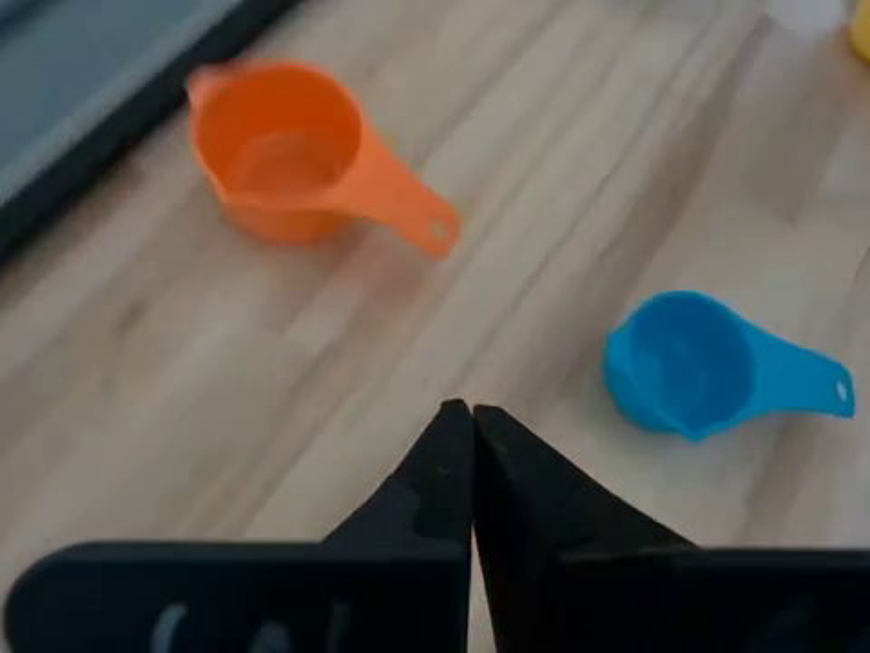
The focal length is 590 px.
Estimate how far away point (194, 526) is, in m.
0.277
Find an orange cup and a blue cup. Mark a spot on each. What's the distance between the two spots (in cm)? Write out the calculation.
Orange cup: pixel (301, 165), depth ≈ 34.0 cm
Blue cup: pixel (704, 372), depth ≈ 31.4 cm
Gap across the image ≈ 25.1 cm
Depth gap = 34.0 − 31.4 = 2.6 cm
Distance = √(gap across the image² + depth gap²) = √(25.1² + 2.6²) = 25.2 cm
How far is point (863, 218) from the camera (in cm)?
38.1
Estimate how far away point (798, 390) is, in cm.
29.6
